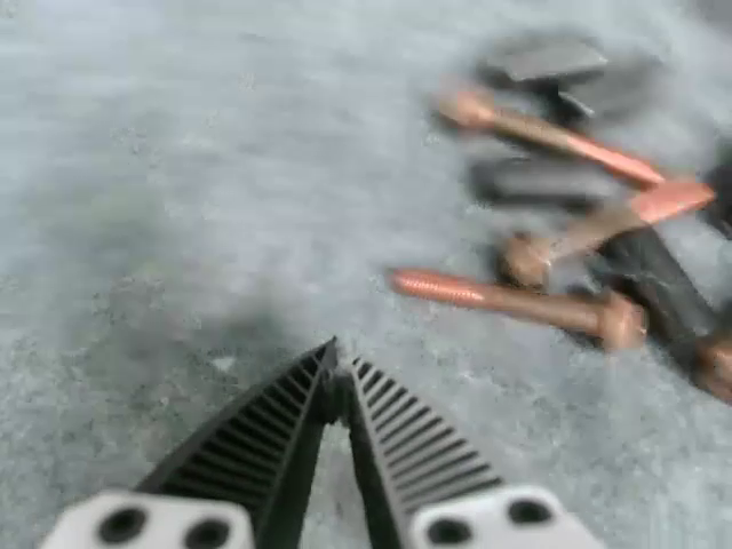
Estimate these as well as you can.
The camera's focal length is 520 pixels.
Which is farther out, the spot at <360, 376> or the spot at <490, 241>?
Answer: The spot at <490, 241> is farther.
how far is it the spot at <360, 376> to the spot at <253, 381>
A rough figure will do.
Answer: Straight line: 5 cm.
What's the distance from my viewpoint to the spot at <273, 344>? A rough figure will do.
Answer: Estimated at 16 cm.
Quick check: how far is the spot at <153, 229> from the spot at <150, 458>? A rough figure will do.
Answer: ~7 cm
What is the distance between the camera and the spot at <153, 229>? A rough figure will do.
Answer: The depth is 17 cm.
